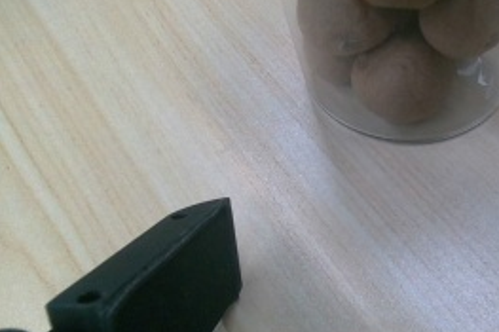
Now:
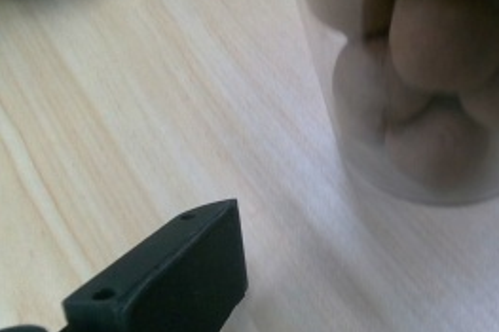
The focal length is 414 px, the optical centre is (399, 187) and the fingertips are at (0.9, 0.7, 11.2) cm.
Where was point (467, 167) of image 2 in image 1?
[430, 102]
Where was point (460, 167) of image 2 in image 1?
[423, 102]
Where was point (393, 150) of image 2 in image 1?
[358, 84]
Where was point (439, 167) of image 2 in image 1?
[403, 101]
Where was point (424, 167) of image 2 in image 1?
[389, 101]
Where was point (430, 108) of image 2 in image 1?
[392, 37]
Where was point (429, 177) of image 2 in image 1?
[394, 112]
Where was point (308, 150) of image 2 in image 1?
[278, 92]
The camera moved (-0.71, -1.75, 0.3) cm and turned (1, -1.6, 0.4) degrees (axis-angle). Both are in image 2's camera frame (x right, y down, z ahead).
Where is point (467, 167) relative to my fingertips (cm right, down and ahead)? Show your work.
Same point in image 1: (430, 102)
Lens distortion: small
Corrected for the turn = (430, 102) rotated by (-1, 1.6, -0.4) degrees = (441, 109)
Parallax in y = 109 - 167 = -58 px
Pixels from centre = 109 - 187 = -78 px
Depth = (focal length · move down - pixels from centre · move ahead) / parallax = (414 · (-1.75) - (-78) · 0.3) / (-58) = (-724.5 - (-23.4)) / (-58) = -701.1 / (-58) = 12.1 cm
Right of the camera = (x - centre x) · depth / focal length = (467 - 399) · 12.1 / 414 = 2.0 cm
Down from the camera = (y - centre y) · depth / focal length = (167 - 187) · 12.1 / 414 = -0.6 cm
From the fingertips = (right, down, depth) - fingertips = (2.0, -0.6, 12.1) - (0.9, 0.7, 11.2) = (1.1, -1.3, 0.9) cm
Between the fingers? maybe
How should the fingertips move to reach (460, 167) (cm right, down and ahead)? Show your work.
Same point in image 1: (423, 102)
Lens distortion: small
Corrected for the turn = (423, 102) rotated by (-1, 1.6, -0.4) degrees = (434, 109)
Parallax in y = 109 - 167 = -58 px
Pixels from centre = 109 - 187 = -78 px
Depth = (focal length · move down - pixels from centre · move ahead) / parallax = (414 · (-1.75) - (-78) · 0.3) / (-58) = (-724.5 - (-23.4)) / (-58) = -701.1 / (-58) = 12.1 cm
Right of the camera = (x - centre x) · depth / focal length = (460 - 399) · 12.1 / 414 = 1.8 cm
Down from the camera = (y - centre y) · depth / focal length = (167 - 187) · 12.1 / 414 = -0.6 cm
From the fingertips = (right, down, depth) - fingertips = (1.8, -0.6, 12.1) - (0.9, 0.7, 11.2) = (0.9, -1.3, 0.9) cm
Between the fingers? maybe
